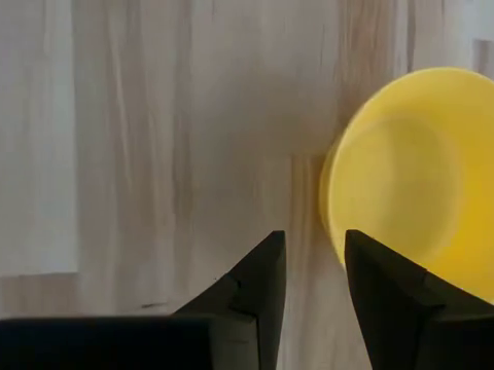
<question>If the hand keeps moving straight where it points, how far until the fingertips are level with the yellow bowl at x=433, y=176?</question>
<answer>About 9.5 centimeters along the axis.</answer>
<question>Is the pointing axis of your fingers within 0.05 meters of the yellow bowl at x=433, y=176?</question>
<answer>no</answer>
